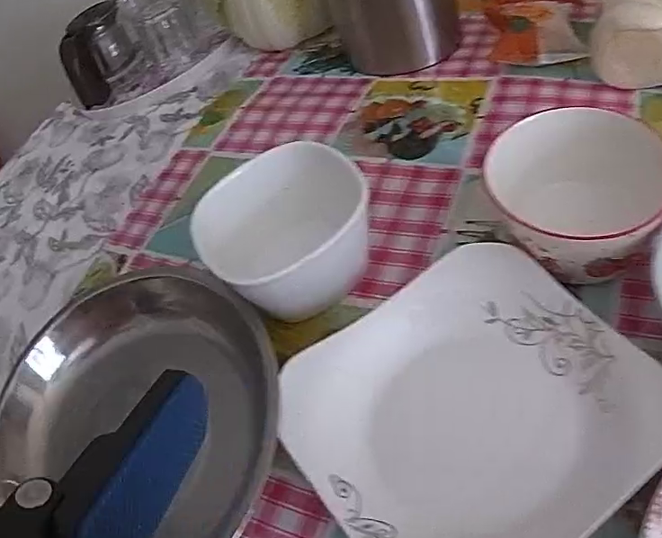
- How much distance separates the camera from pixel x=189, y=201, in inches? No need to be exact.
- About 19 in.
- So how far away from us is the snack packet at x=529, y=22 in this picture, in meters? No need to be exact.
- About 0.43 m.
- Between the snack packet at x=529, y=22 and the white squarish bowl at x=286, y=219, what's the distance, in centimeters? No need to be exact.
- About 28 cm.
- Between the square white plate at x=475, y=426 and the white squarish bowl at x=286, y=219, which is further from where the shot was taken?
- The white squarish bowl.
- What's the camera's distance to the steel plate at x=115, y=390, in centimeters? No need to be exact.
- About 37 cm.
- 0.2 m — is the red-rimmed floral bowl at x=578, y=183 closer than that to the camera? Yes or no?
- No.
